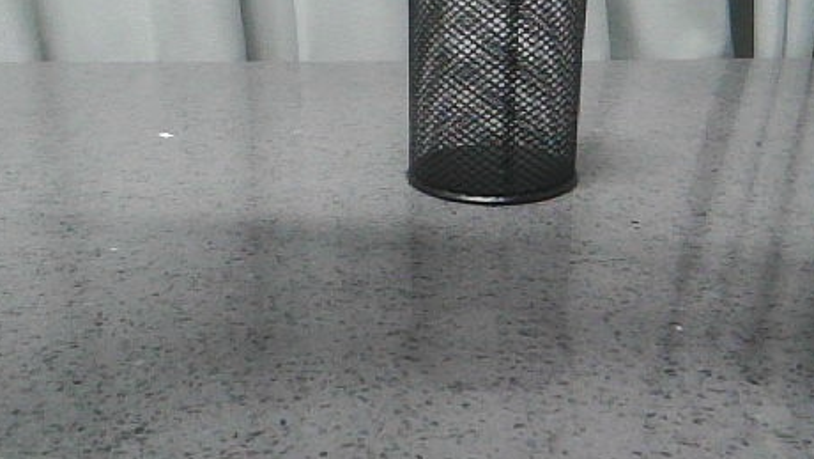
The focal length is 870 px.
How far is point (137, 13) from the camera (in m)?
0.698
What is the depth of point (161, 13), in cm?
65.7
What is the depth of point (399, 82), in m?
0.682
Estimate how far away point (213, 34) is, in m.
0.663
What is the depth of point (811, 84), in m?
0.706
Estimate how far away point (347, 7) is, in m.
0.656
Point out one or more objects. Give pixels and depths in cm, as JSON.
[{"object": "black mesh pen bucket", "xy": [503, 132], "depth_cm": 37.0}]
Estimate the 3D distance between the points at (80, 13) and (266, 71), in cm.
15.3
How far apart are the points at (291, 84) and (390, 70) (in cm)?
9.2
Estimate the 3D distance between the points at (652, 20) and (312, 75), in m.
0.276
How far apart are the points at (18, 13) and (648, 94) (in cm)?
49.9
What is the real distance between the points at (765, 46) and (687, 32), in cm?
6.1
